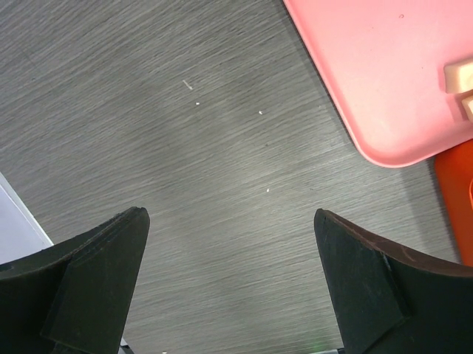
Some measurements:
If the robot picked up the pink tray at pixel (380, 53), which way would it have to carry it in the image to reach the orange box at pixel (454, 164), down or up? down
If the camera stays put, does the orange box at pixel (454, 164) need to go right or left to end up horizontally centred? left
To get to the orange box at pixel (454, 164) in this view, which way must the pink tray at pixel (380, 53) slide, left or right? right
